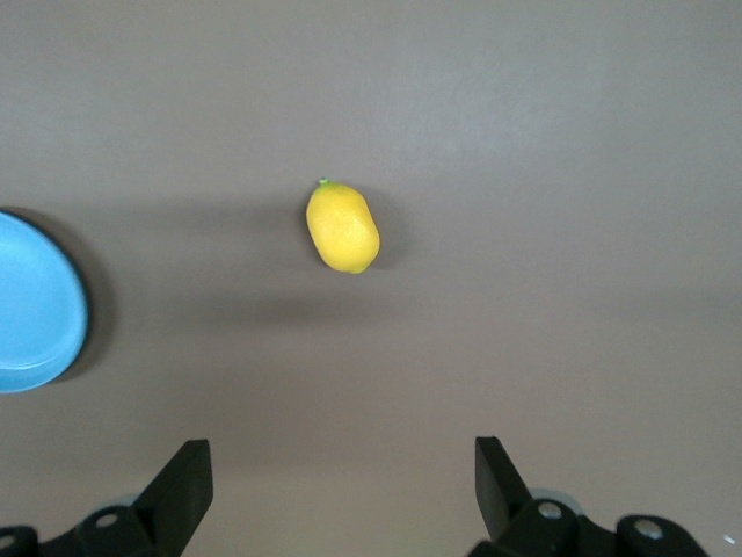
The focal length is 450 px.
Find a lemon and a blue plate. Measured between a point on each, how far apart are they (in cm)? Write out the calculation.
Lemon: pixel (341, 225), depth ≈ 40.6 cm
Blue plate: pixel (42, 295), depth ≈ 47.0 cm
Difference in the image plane ≈ 32.8 cm
Depth difference = 47.0 − 40.6 = 6.4 cm
Straight-line distance = √(difference in the image plane² + depth difference²) = √(32.8² + 6.4²) = 33.4 cm
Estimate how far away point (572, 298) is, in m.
0.47
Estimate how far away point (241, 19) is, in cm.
40.8
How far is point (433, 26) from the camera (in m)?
0.41
